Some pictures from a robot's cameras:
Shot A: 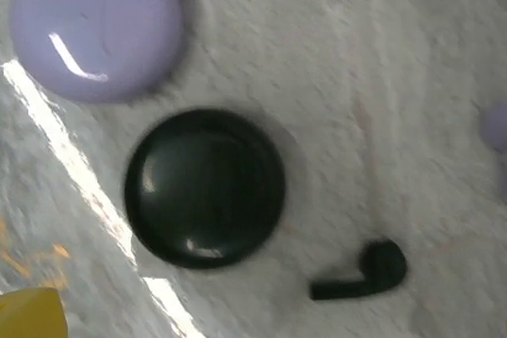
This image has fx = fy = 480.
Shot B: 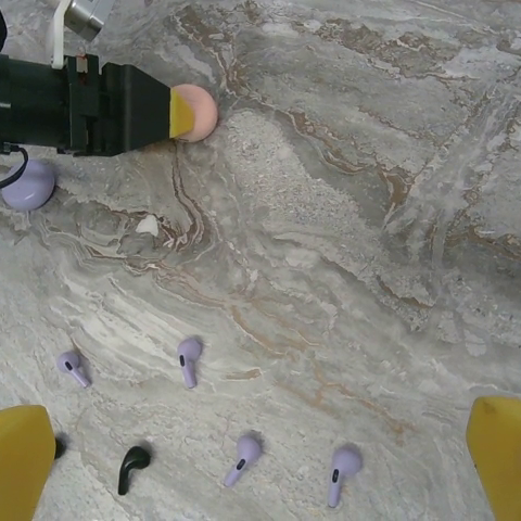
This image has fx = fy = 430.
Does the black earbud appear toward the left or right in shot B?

left

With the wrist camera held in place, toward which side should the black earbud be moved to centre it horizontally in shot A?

left

